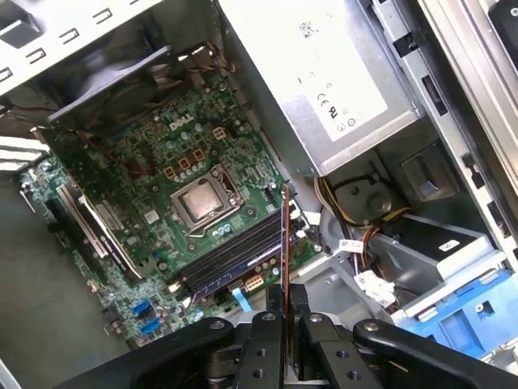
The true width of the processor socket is 6.7 centimetres.
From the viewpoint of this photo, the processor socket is 34.5 centimetres away.
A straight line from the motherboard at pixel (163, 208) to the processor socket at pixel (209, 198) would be 5.2 centimetres long.
